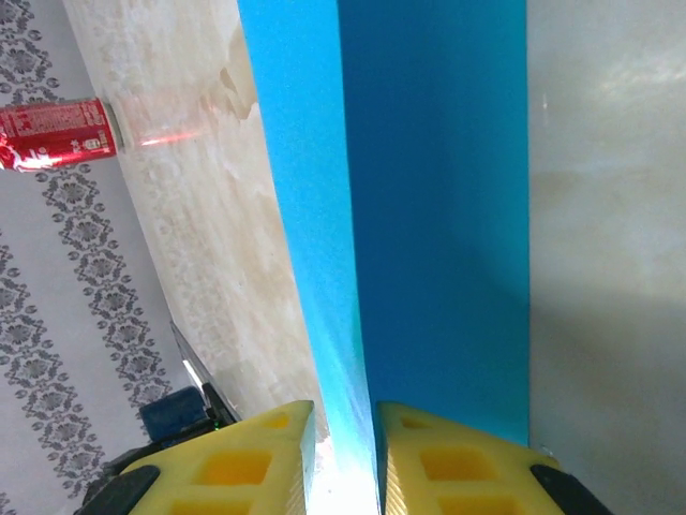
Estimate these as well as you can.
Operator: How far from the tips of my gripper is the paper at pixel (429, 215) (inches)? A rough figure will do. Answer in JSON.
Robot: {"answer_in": 2}
